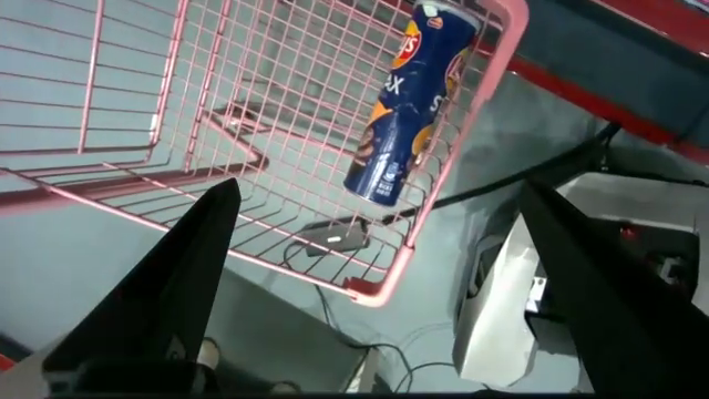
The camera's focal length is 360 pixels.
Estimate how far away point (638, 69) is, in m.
0.81
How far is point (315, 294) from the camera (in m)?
1.22
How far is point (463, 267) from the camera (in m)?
1.12
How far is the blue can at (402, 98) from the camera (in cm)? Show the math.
Physical span ≈ 6.2 cm
Edges: (381, 90), (437, 113)
Apparent span = √((437 - 381)² + (113 - 90)²) = 61 px
Depth = focal length · physical span / apparent span = 360 · 6.2 / 61 = 36.6 cm
